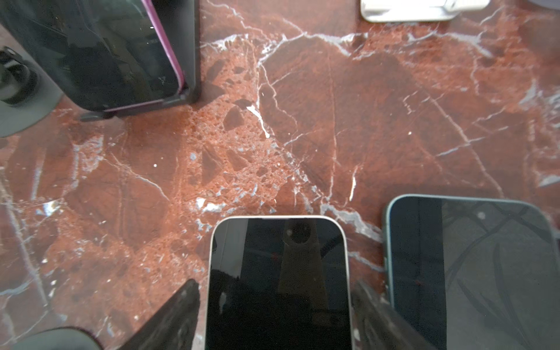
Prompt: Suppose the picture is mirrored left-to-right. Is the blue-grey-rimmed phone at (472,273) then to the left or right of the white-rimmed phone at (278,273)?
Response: left

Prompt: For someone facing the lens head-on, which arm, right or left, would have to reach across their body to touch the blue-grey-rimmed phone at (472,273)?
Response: right

